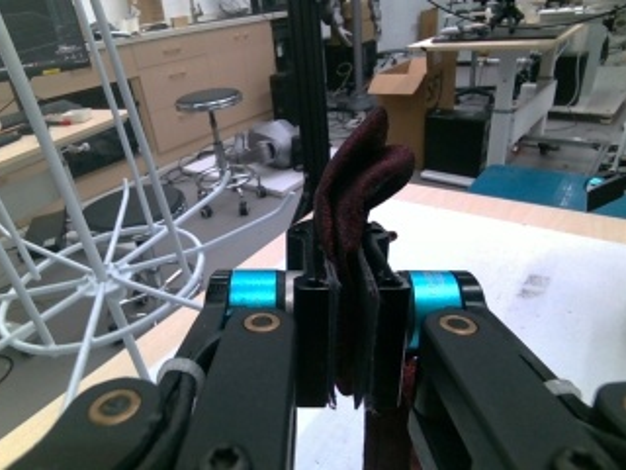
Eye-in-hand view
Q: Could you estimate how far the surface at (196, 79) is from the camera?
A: 299 centimetres
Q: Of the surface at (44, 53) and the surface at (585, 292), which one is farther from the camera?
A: The surface at (44, 53)
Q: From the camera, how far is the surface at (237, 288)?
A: 9 centimetres
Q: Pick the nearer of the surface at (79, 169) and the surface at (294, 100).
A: The surface at (79, 169)
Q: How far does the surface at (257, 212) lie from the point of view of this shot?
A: 220 centimetres
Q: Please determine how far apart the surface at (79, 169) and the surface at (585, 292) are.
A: 268 centimetres
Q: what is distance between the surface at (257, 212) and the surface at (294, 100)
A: 139 centimetres
